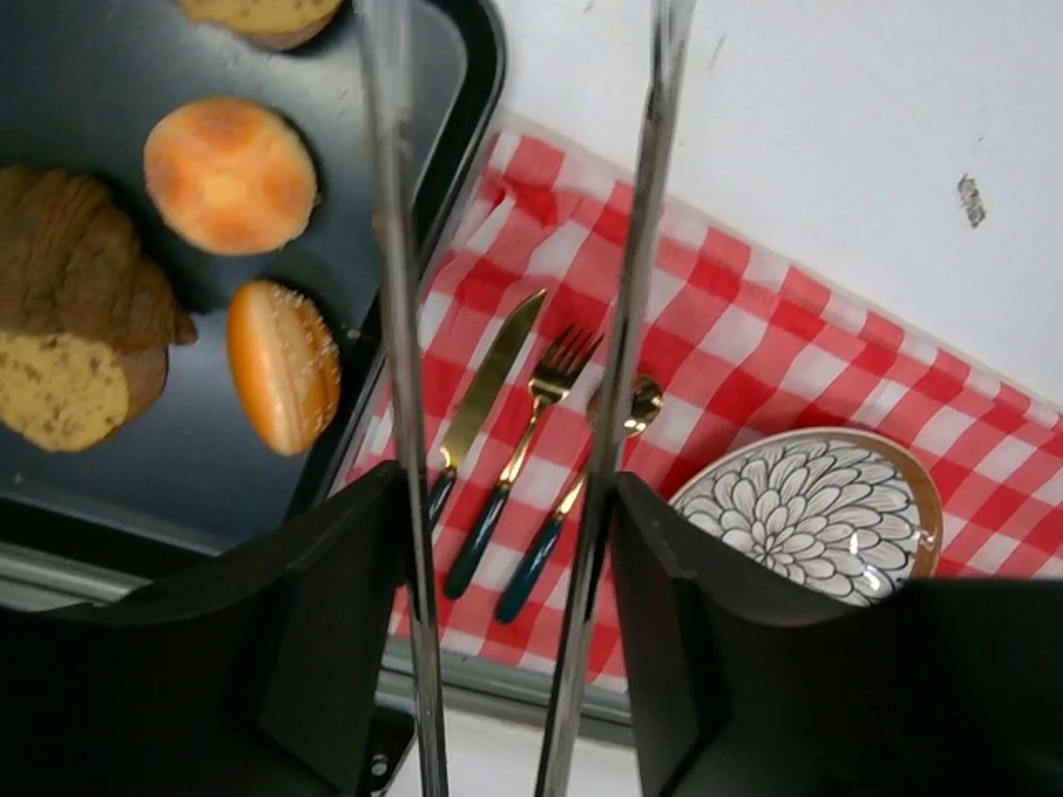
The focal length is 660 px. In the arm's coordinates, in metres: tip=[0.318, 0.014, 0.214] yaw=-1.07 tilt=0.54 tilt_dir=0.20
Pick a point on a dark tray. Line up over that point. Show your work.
Dark tray: at (93, 70)
Where the gripper would land: (454, 300)
Gap right in the image ≈ -0.149 m
Gap up in the image ≈ 0.102 m
Image right, in the arm's axes = (cos(yaw), sin(yaw)) = (cos(-1.07), sin(-1.07)) = (0.480, -0.877)
Image up, in the arm's axes = (-sin(yaw), cos(yaw)) = (0.877, 0.480)
Move = gap right × image right + gap up × image up = -0.149 × (0.480, -0.877) + 0.102 × (0.877, 0.480) = (0.018, 0.180) m
New position = tip + move = (0.318, 0.014) + (0.018, 0.180) = (0.336, 0.194) m
Length of the move = √(0.018² + 0.180²) = 0.181 m
Lined up already (within 0.02 m)? 0.181 ≥ 0.02, so no
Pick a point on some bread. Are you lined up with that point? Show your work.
Bread: at (283, 347)
Where the gripper would land: (454, 300)
Gap right in the image ≈ -0.077 m
Gap up in the image ≈ -0.011 m
Image right, in the arm's axes = (cos(yaw), sin(yaw)) = (cos(-1.07), sin(-1.07)) = (0.480, -0.877)
Image up, in the arm's axes = (-sin(yaw), cos(yaw)) = (0.877, 0.480)
Move = gap right × image right + gap up × image up = -0.077 × (0.480, -0.877) + (-0.011) × (0.877, 0.480) = (-0.047, 0.062) m
New position = tip + move = (0.318, 0.014) + (-0.047, 0.062) = (0.271, 0.076) m
Length of the move = √((-0.047)² + 0.062²) = 0.078 m
Lined up (within 0.02 m)? 0.078 ≥ 0.02, so no
